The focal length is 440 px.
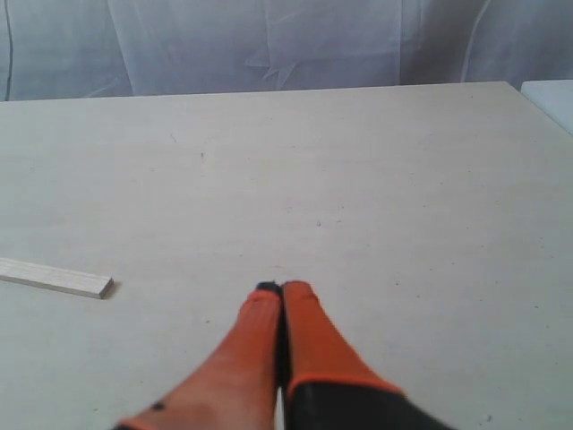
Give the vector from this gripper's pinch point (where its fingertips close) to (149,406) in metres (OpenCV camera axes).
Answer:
(-0.084, 0.098, 0.158)

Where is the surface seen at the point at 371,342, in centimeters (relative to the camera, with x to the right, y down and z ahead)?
(6.0, 10.1, 30.9)

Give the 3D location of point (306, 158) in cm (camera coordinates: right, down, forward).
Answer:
(2.4, -4.6, 51.1)

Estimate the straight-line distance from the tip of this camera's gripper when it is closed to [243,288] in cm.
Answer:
23.9

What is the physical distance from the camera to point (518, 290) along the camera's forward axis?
13.48 inches

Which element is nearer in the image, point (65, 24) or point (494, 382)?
point (494, 382)

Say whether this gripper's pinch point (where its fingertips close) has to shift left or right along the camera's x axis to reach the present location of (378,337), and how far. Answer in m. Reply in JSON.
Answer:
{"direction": "right", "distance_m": 0.066}

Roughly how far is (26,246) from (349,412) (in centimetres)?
41.7

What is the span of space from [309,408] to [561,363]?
0.30 m

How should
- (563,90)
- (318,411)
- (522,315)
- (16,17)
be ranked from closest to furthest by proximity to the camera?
(318,411) < (522,315) < (563,90) < (16,17)

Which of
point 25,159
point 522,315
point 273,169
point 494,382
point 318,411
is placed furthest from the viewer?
point 25,159

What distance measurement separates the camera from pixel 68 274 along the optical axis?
37.1cm

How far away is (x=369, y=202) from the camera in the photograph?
43.7 centimetres

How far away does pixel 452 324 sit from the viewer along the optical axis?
0.32 meters

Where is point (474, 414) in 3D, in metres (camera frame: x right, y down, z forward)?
(0.113, 0.130, 0.267)

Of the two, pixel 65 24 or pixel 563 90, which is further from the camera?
pixel 65 24

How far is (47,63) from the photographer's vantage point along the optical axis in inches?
30.12

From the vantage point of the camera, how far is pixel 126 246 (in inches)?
15.62

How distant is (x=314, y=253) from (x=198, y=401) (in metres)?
0.32

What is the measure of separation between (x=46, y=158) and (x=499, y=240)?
0.50m

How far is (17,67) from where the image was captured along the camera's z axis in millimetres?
771

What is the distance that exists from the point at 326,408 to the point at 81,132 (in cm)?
59.4

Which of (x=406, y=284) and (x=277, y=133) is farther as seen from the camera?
(x=277, y=133)

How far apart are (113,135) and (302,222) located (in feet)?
0.98

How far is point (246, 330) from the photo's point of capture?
0.291 feet

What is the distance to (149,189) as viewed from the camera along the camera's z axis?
46.9 cm

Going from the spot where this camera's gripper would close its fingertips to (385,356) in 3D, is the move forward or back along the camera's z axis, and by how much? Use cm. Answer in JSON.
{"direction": "forward", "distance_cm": 18.0}
